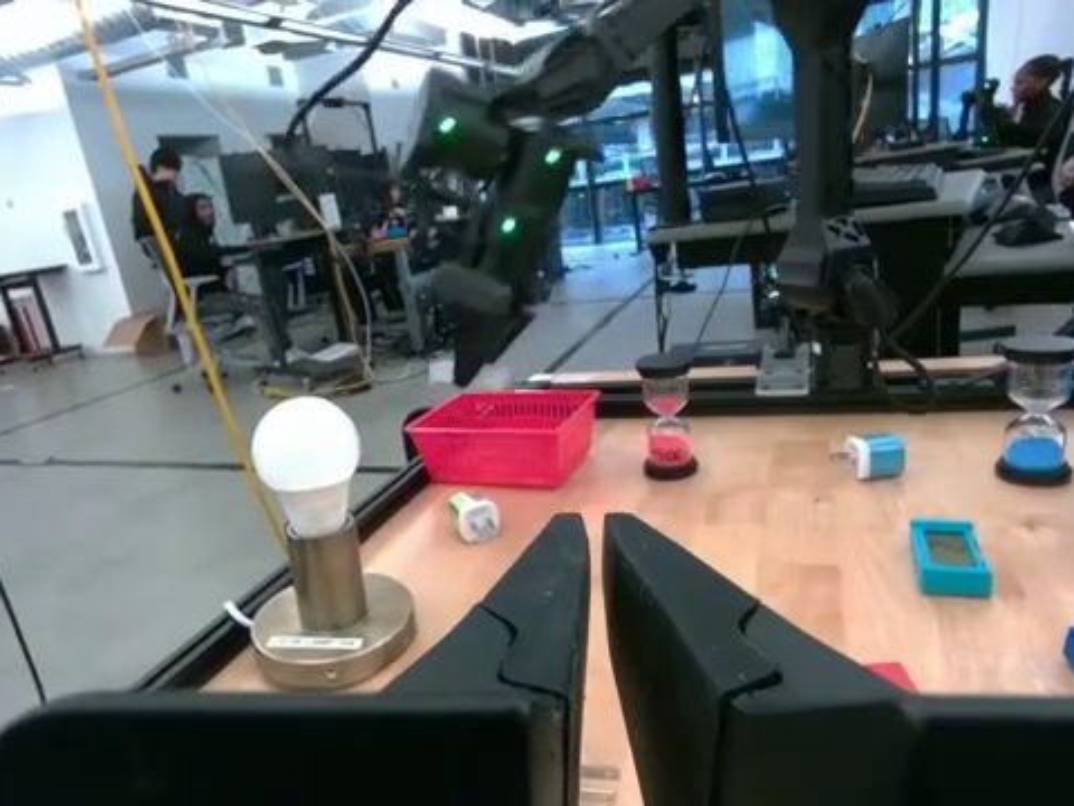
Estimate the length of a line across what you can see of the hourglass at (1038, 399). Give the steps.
True span ≈ 10.3 cm
Edge pixels: (1037, 484), (1040, 337)
Span in pixels = sqrt((1040 - 1037)^2 + (484 - 337)^2) = 147 px
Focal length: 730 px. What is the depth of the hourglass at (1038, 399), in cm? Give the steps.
Distance from the camera = focal length * true span / span in pixels = 730 * 10.3 / 147 = 51.1 cm
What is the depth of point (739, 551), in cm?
48.2
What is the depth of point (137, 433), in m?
4.097
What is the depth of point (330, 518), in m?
0.410
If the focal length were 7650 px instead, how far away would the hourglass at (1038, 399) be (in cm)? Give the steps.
Distance from the camera = focal length * true span / span in pixels = 7650 * 10.3 / 147 = 536.0 cm
